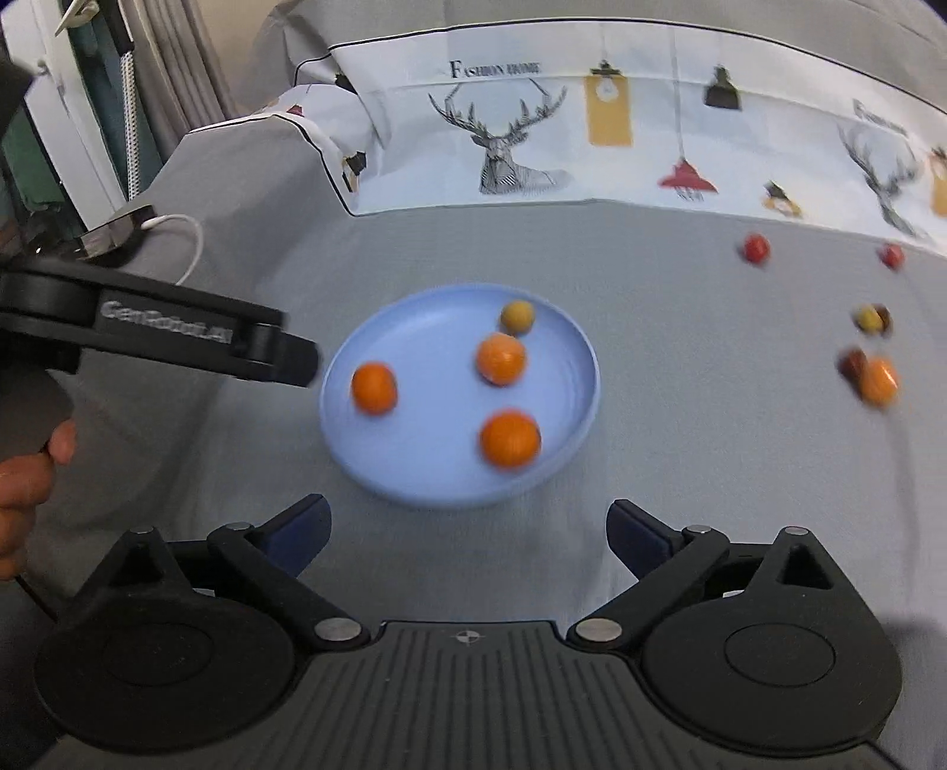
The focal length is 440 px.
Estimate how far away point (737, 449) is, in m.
0.26
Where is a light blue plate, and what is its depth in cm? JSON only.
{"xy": [419, 453], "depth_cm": 29.2}
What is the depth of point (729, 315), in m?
0.33
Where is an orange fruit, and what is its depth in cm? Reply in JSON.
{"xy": [511, 442], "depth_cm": 26.2}
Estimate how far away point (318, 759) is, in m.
0.03
